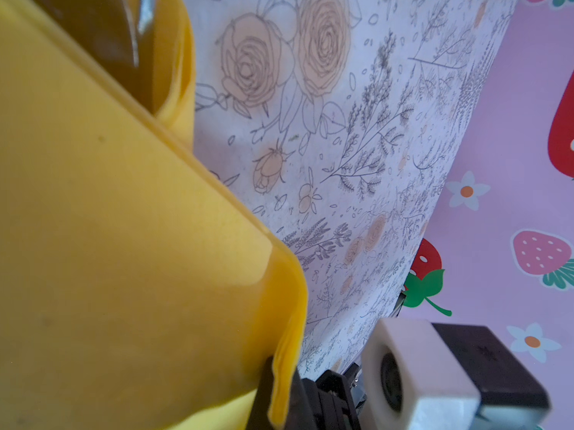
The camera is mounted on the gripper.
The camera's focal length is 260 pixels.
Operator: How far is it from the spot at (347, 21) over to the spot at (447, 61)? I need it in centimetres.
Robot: That's roughly 16.5 cm.
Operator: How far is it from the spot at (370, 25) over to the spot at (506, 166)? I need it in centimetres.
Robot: That's roughly 41.8 cm.
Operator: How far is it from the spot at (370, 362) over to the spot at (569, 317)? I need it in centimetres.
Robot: That's roughly 50.3 cm.
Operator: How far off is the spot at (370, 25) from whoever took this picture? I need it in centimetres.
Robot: Its depth is about 13.3 cm.
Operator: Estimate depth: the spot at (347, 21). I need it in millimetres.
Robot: It's roughly 119 mm from the lens.
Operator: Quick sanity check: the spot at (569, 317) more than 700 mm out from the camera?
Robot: No.
